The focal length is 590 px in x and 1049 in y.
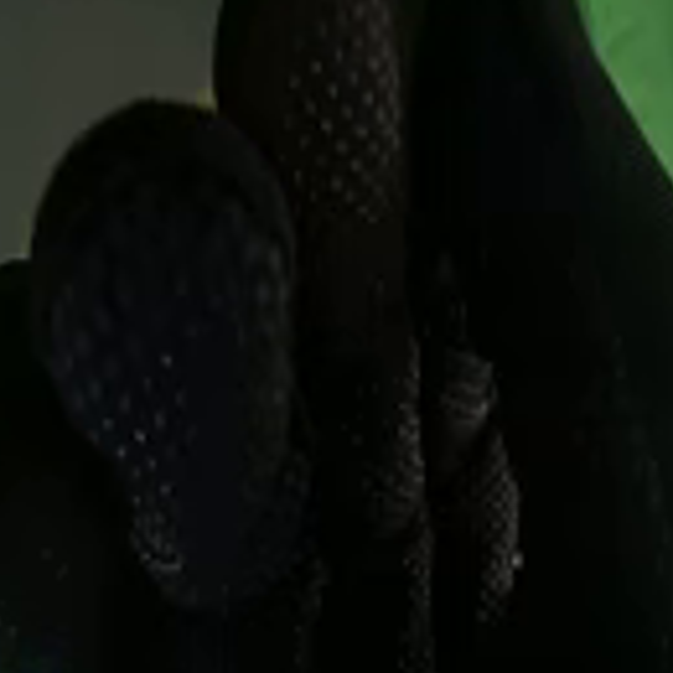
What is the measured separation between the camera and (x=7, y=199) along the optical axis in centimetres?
25.7

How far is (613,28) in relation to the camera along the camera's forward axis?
3.743ft

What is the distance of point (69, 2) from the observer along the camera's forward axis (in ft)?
0.66

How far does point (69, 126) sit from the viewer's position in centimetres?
25.3

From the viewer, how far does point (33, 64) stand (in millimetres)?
211

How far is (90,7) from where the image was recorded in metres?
0.21

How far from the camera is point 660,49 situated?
1.15 meters
